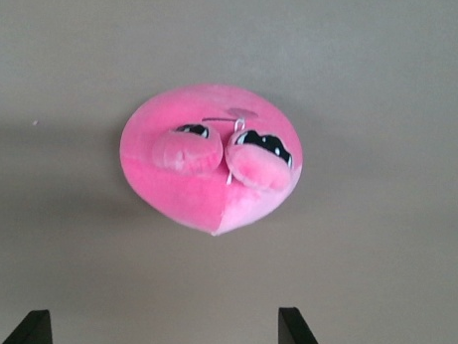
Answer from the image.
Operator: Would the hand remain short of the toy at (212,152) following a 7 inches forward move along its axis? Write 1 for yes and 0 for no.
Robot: 0
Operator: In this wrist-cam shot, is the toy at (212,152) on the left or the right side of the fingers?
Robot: Right
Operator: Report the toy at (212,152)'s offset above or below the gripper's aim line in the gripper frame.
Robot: Up by 2.4 inches
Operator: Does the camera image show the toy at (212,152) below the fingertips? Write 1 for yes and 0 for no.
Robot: 0
